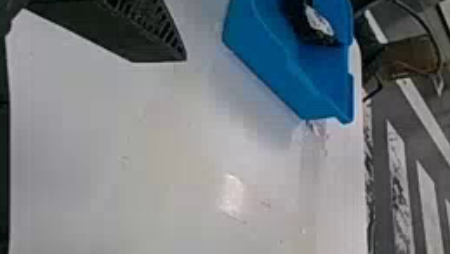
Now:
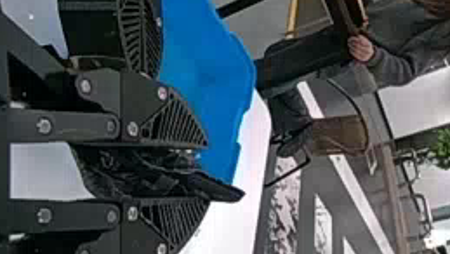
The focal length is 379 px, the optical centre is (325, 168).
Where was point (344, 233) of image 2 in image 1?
[417, 157]
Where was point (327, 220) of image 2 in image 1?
[399, 144]
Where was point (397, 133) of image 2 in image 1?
out of view
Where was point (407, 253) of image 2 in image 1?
out of view
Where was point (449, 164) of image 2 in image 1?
out of view
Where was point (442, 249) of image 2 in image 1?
out of view
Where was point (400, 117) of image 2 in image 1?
out of view
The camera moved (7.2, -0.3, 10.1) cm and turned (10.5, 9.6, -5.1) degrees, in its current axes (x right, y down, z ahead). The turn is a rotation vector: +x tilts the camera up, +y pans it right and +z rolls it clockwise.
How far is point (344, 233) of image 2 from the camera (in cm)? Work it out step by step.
Same point in image 1: (417, 157)
Lens distortion: small
Corrected for the turn = (417, 157) rotated by (-10.5, -9.6, 5.1) degrees = (350, 232)
Disparity in x = 350 - 344 = 6 px, too small to triangulate
Depth by eye ≈ 410.1 cm
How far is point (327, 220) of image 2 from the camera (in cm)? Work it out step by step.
Same point in image 1: (399, 144)
Lens distortion: small
Corrected for the turn = (399, 144) rotated by (-10.5, -9.6, 5.1) degrees = (333, 217)
Disparity in x = 333 - 327 = 6 px, too small to triangulate
Depth by eye ≈ 365.0 cm
